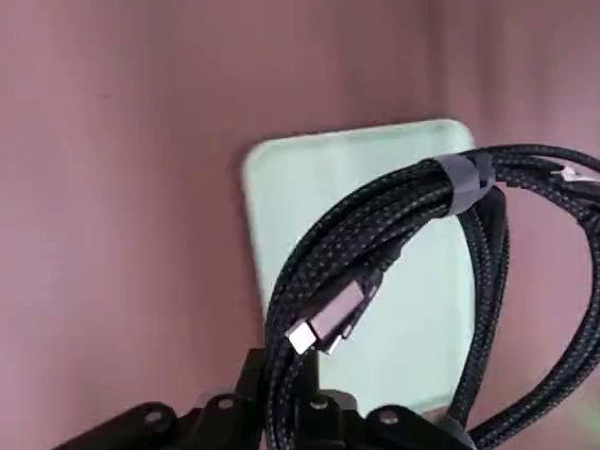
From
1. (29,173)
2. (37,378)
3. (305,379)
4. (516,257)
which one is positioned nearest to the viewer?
(305,379)

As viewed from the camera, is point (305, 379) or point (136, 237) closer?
point (305, 379)

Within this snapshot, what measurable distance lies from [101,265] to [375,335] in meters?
0.323

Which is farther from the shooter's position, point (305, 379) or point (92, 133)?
point (92, 133)

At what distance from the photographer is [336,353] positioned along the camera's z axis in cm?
50.0

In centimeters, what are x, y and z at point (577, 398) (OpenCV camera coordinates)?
(41.4, 26.0, 59.6)

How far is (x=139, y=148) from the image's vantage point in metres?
0.408

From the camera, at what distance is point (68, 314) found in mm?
423

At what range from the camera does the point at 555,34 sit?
1.562 feet

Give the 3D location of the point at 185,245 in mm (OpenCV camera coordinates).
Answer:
(-121, 22, 437)

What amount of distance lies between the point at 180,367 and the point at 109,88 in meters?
0.301

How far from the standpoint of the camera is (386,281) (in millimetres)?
495

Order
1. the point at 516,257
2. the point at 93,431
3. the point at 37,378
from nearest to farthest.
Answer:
1. the point at 93,431
2. the point at 37,378
3. the point at 516,257

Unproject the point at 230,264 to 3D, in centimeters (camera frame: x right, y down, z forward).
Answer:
(-7.5, 4.4, 45.2)

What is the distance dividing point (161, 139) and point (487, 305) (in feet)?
1.144

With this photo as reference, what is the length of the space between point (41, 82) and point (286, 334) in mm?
377

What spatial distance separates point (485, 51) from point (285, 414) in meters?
0.473

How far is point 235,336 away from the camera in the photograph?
46.9cm

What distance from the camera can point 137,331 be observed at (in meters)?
0.443

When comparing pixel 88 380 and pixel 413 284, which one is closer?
pixel 88 380

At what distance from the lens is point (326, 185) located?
0.457 metres

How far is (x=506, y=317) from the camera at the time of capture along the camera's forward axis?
1.779 ft

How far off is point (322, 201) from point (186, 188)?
0.146 meters
